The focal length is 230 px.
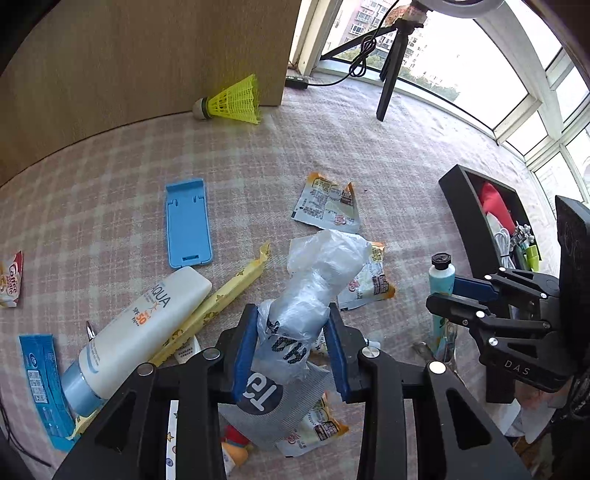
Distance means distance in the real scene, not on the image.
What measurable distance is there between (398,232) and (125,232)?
0.267 m

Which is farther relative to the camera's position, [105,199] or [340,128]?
[340,128]

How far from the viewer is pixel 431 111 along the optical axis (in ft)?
1.315

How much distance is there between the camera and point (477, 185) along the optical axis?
0.276 metres

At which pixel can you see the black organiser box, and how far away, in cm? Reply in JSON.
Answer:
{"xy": [464, 207], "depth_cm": 24.1}

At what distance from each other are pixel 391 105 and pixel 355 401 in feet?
1.522

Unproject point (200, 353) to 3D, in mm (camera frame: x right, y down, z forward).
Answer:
(-34, 38, 74)

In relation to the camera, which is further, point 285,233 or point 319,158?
point 319,158

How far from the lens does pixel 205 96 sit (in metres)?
0.209

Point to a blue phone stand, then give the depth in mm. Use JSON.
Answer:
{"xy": [188, 225], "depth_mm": 170}

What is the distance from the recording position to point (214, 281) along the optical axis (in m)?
0.164

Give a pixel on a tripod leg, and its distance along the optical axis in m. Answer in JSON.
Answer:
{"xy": [387, 89], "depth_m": 0.260}

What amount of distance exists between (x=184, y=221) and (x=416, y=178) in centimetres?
28.7

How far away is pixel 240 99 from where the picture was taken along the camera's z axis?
0.190 metres

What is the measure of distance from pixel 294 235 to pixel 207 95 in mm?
199

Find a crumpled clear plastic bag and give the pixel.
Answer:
(324, 259)

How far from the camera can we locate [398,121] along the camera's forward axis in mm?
319

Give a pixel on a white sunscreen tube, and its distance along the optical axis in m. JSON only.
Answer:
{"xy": [143, 325], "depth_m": 0.113}

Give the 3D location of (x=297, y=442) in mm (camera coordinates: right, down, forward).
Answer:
(4, 145, 127)

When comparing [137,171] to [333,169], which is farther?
[333,169]

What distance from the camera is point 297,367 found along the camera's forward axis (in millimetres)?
104

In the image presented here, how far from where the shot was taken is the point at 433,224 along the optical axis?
244 millimetres

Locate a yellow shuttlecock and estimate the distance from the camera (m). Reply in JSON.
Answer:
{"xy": [236, 102], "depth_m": 0.193}
